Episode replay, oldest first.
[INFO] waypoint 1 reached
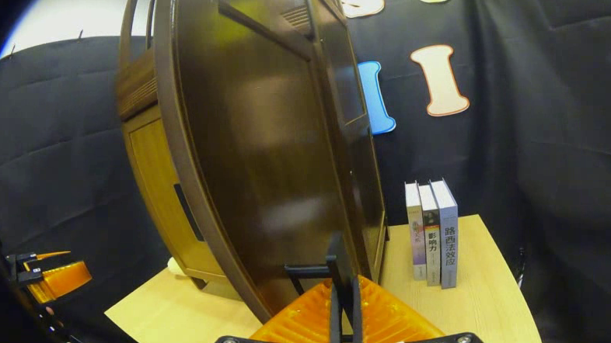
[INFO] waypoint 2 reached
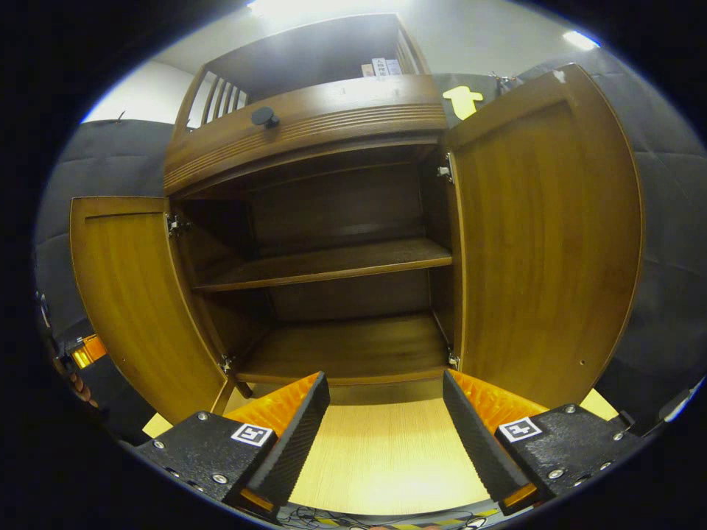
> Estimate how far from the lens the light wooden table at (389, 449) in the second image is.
327 millimetres.
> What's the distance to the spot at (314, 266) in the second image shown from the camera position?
441 millimetres.
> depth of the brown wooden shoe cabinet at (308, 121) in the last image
310 millimetres.
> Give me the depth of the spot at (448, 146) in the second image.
281 millimetres.
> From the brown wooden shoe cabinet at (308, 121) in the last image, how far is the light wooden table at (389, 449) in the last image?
687 millimetres.
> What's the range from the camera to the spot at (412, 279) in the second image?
746 millimetres.
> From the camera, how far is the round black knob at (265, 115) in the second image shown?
282 millimetres.
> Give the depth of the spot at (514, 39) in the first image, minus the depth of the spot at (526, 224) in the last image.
313 millimetres.
